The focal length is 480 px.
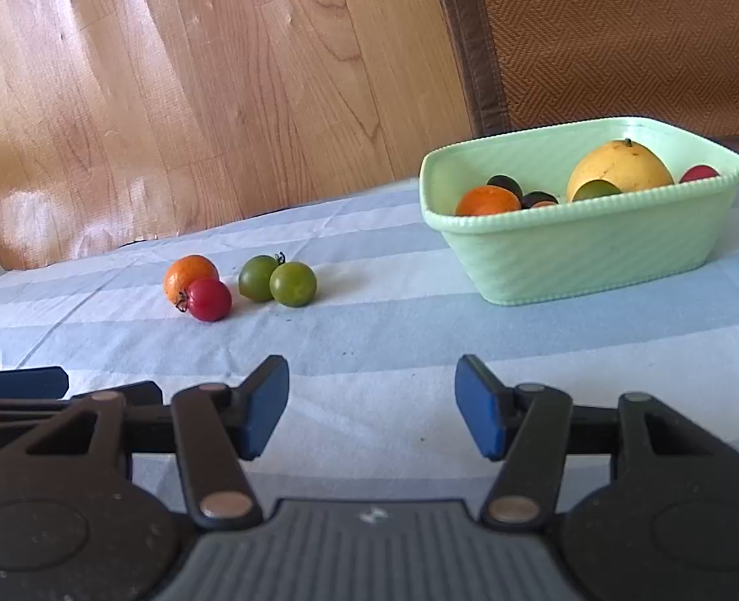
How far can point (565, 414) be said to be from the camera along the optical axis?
84mm

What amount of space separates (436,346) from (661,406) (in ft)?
0.47

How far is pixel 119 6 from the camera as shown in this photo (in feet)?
1.43

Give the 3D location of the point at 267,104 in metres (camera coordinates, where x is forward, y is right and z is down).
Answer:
(0.478, -0.109, -0.205)

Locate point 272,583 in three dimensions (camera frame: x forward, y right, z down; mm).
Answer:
(46, -10, 31)

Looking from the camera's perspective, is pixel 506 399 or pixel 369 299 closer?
pixel 506 399

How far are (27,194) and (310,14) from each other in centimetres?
51.2

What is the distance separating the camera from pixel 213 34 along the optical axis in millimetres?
444

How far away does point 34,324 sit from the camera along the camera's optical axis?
0.38 meters

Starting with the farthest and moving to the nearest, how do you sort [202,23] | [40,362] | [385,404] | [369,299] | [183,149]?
[183,149] → [202,23] → [40,362] → [369,299] → [385,404]

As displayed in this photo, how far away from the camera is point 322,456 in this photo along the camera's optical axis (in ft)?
0.59

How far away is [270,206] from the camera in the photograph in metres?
0.53

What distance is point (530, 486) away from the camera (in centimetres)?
6.4

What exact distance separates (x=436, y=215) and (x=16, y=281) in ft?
2.07

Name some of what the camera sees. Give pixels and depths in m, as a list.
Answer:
- yellow fruit [619,169]: 0.211 m
- basket [590,256]: 0.206 m

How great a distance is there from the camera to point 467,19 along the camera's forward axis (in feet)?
1.27

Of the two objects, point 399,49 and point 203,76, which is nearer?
point 399,49

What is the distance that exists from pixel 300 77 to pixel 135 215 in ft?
0.92
